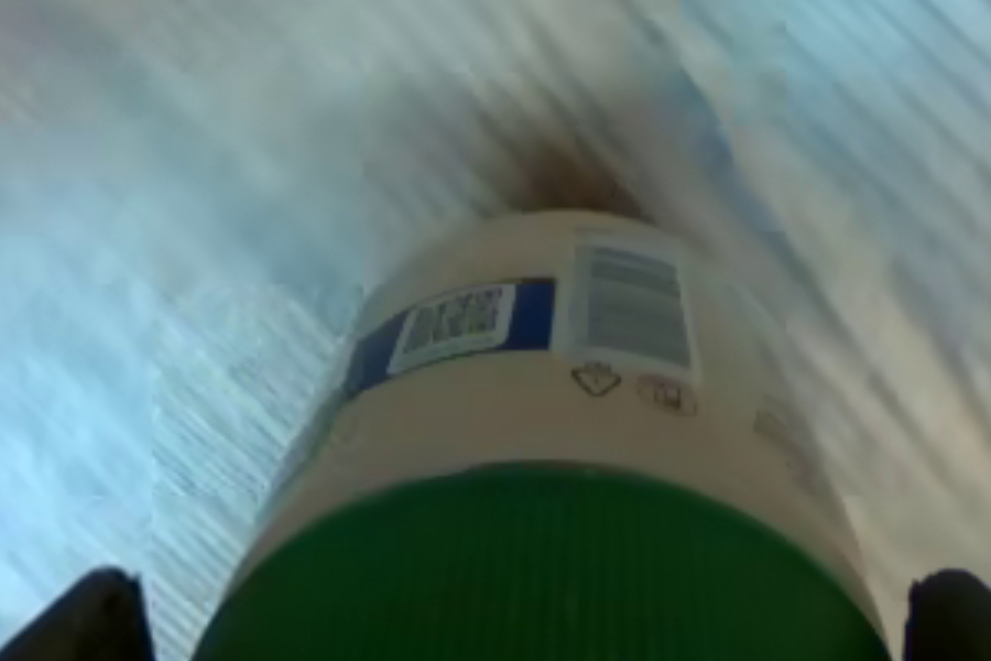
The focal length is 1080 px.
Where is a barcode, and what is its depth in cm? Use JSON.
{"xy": [635, 325], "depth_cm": 10.9}
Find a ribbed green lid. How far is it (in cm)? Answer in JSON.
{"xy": [533, 652], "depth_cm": 6.7}
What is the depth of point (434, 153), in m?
0.18
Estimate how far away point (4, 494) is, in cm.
20.1
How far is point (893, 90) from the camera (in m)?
0.18
